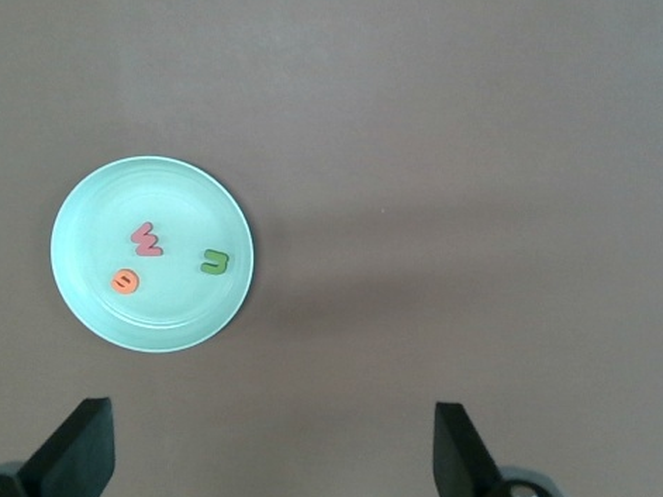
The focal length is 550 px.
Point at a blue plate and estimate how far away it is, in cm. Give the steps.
Pixel: (152, 254)
Opposite edges: (51, 254), (252, 254)
Size in pixels = 252 - 51 = 201 px
Real size ~ 19.7 cm
Distance = focal length * real size / size in pixels = 550 * 19.7 / 201 = 53.9 cm
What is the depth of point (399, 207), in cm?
55.4
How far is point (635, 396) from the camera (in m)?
0.589
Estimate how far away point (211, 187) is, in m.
0.533
